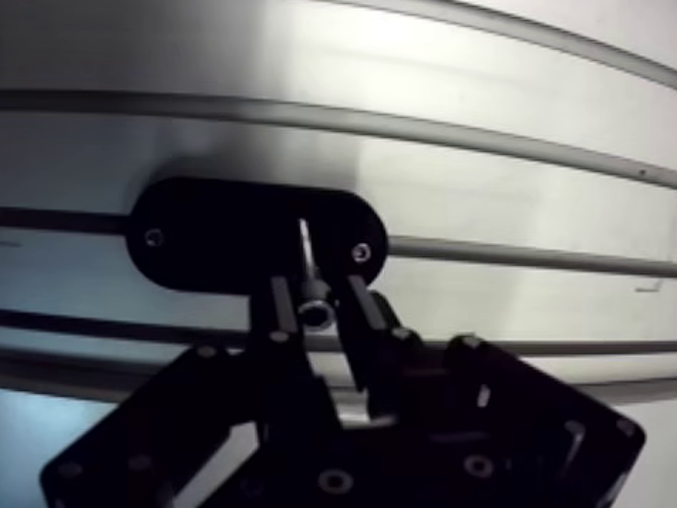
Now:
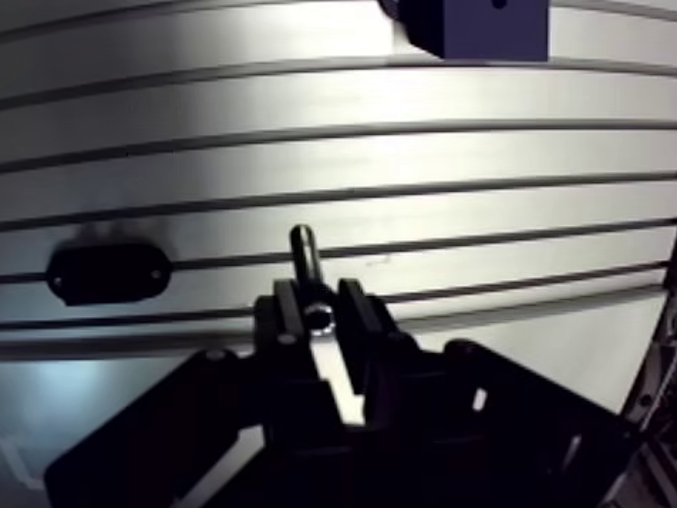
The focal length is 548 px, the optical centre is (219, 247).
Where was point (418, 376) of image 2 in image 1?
on the gripper
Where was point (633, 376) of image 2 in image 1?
out of view
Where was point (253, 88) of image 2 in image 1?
out of view
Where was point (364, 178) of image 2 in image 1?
[664, 159]
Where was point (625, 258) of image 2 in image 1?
out of view
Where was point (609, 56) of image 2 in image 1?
out of view
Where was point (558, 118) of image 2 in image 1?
out of view
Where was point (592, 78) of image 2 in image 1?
out of view
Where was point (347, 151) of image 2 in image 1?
[658, 112]
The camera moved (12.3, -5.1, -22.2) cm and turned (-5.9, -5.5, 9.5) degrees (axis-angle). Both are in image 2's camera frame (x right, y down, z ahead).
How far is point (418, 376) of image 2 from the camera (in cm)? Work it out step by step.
Same point in image 1: it moves with the camera, so can't triangulate
Depth by eye ≈ 11.1 cm
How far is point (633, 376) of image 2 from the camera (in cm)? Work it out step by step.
Same point in image 1: out of view, so can't triangulate
Depth by eye ≈ 48.3 cm
